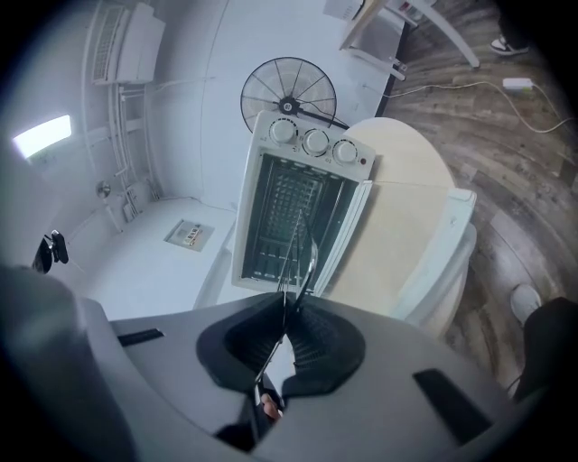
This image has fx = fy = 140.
In this image, the depth of the surface at x=214, y=189 is roughly 1.90 m.
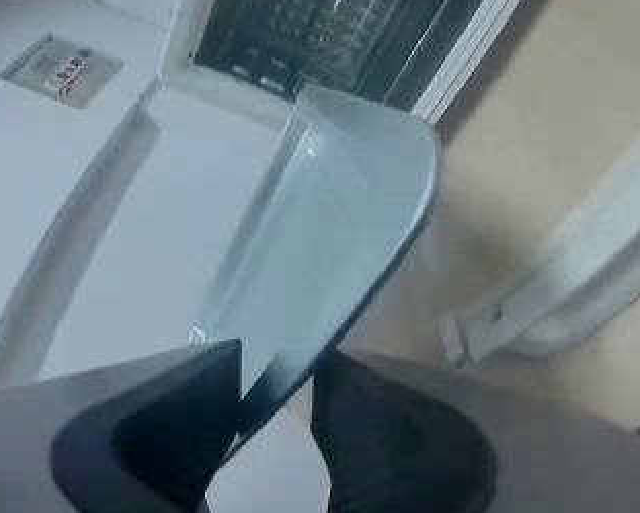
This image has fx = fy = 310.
In this image, the depth of the surface at x=146, y=259 is roughly 1.21 m.
